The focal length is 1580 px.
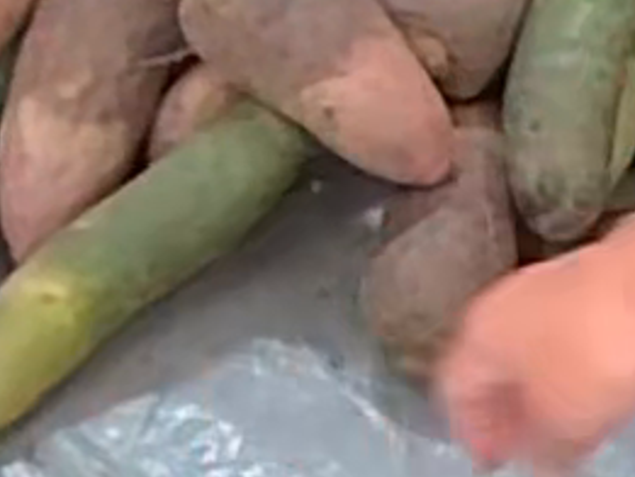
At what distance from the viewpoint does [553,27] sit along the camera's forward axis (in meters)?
0.763

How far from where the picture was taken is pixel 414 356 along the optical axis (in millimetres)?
715

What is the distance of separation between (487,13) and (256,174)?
5.42 inches

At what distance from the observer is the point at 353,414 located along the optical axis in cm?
74.6

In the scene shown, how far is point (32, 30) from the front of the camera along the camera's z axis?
2.520 feet

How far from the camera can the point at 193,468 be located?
0.732 meters

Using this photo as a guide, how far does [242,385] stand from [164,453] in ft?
0.174

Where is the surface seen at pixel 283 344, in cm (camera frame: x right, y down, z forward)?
(-1.7, 5.2, 77.6)

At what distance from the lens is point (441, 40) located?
0.767 meters

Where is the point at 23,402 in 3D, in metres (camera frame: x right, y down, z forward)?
(-0.137, 0.077, 0.738)

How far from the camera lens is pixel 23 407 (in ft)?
2.421

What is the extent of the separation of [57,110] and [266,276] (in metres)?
0.133

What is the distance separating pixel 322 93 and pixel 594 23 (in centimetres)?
14.5

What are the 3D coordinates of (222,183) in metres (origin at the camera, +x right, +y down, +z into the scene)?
(-0.044, -0.025, 0.745)

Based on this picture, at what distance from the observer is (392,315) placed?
0.703 m

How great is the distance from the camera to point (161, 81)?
2.622ft

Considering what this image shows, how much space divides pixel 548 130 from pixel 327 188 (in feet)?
0.480

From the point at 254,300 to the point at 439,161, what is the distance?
0.129 m
